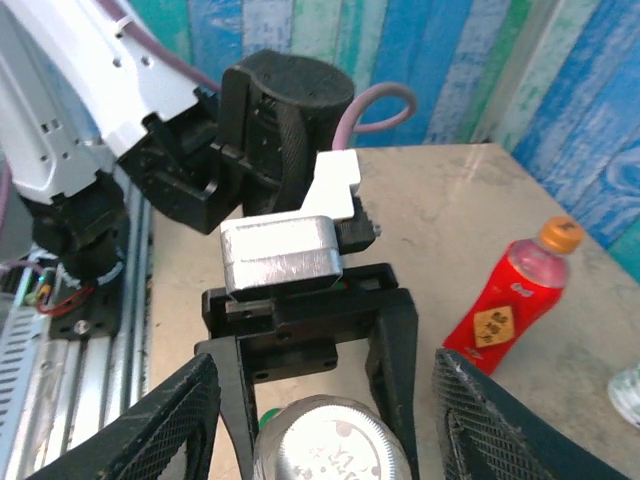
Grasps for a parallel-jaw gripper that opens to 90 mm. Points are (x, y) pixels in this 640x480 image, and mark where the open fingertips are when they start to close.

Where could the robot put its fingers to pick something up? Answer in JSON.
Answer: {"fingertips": [[507, 230], [584, 279]]}

